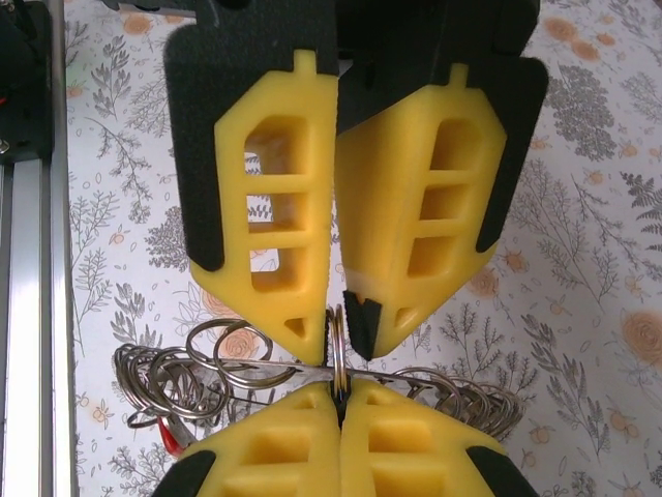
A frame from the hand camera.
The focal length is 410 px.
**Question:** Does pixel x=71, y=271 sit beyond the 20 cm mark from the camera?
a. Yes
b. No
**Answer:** a. Yes

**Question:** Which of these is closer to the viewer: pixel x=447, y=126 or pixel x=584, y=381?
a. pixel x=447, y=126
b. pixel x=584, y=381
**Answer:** a. pixel x=447, y=126

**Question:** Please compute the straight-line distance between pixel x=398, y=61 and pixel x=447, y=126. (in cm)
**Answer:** 1.6 cm

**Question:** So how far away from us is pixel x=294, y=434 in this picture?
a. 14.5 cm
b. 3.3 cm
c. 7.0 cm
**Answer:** c. 7.0 cm

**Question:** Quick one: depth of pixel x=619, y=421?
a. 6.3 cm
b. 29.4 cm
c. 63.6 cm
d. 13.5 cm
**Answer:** b. 29.4 cm

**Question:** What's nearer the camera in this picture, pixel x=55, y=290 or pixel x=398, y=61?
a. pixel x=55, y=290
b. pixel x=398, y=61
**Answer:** b. pixel x=398, y=61

